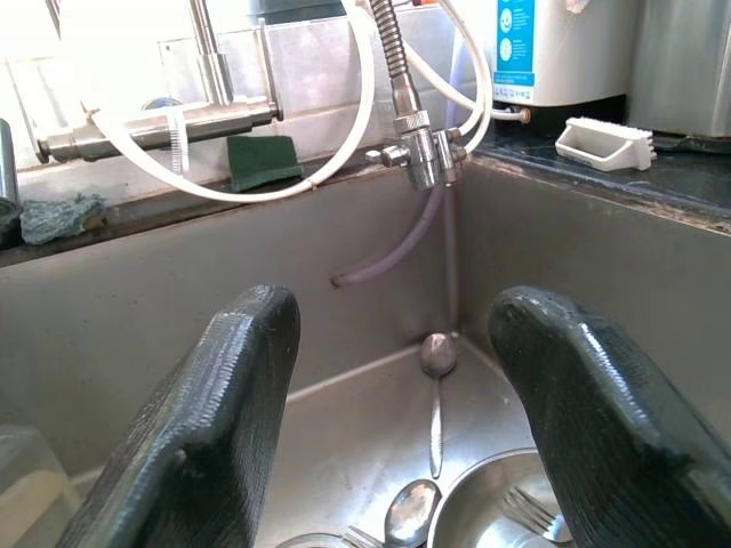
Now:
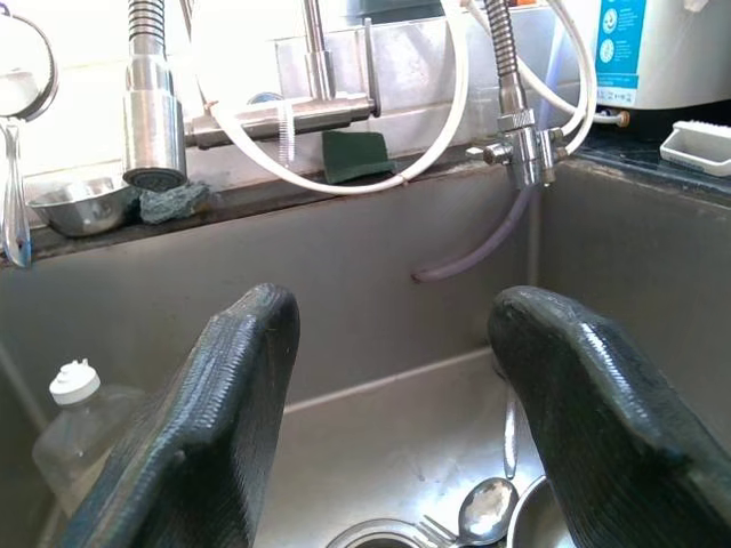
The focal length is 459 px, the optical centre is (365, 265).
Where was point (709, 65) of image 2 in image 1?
[596, 64]
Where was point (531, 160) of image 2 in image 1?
[429, 161]
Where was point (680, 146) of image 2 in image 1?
[572, 142]
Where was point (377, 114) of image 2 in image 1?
[280, 118]
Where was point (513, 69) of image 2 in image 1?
[403, 70]
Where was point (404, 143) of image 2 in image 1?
[315, 145]
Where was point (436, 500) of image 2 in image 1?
[364, 508]
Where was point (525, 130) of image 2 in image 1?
[421, 132]
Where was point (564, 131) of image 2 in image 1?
[462, 131]
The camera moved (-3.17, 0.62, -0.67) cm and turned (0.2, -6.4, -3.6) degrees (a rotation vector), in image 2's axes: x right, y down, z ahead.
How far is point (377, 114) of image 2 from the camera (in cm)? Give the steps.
Match in image 1: (280, 118)
Lens distortion: small
Corrected for the turn = (280, 118) rotated by (-0.2, 6.4, 3.6) degrees = (341, 118)
Shift in x = 341 - 377 = -36 px
Pixels from centre = 341 - 365 = -24 px
Depth = (focal length * move right - pixels from centre * move ahead) / shift = (459 * (-3.17) - (-24) * (-0.67)) / (-36) = (-1455.03 - 16.08) / (-36) = -1471.11 / (-36) = 40.9 cm
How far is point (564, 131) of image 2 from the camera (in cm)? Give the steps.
Match in image 1: (462, 131)
Lens distortion: small
Corrected for the turn = (462, 131) rotated by (-0.2, 6.4, 3.6) degrees = (525, 137)
Shift in x = 525 - 564 = -39 px
Pixels from centre = 525 - 365 = 160 px
Depth = (focal length * move right - pixels from centre * move ahead) / shift = (459 * (-3.17) - 160 * (-0.67)) / (-39) = (-1455.03 - (-107.2)) / (-39) = -1347.83 / (-39) = 34.6 cm
